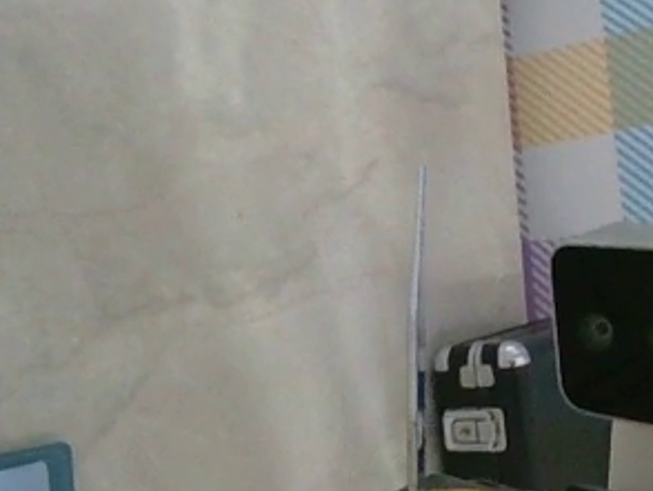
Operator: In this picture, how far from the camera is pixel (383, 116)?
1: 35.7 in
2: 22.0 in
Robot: 2
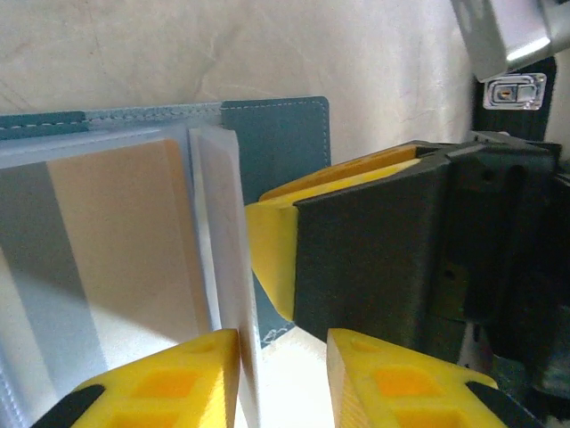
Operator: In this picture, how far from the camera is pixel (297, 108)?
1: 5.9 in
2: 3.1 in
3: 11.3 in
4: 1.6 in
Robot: 1
